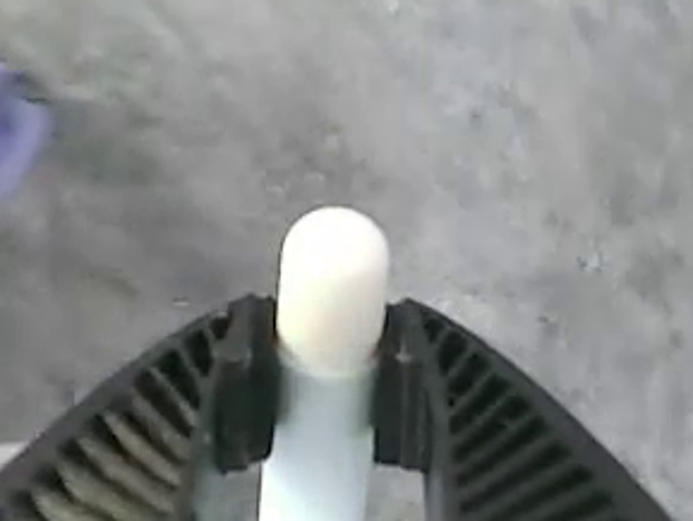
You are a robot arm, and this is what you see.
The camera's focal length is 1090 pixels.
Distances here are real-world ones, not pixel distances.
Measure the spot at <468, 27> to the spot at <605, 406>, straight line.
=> 88 mm
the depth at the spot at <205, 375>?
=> 124 mm
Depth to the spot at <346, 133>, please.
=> 248 mm
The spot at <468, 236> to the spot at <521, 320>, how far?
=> 21 mm
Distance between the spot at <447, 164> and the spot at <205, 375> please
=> 128 mm
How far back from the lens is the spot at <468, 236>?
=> 241 mm
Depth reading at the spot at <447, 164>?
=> 241 mm
